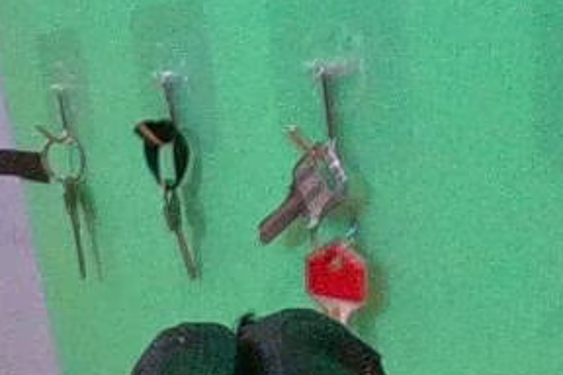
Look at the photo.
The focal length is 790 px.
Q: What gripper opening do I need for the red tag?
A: 0.8 inches
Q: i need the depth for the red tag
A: 8.8 inches
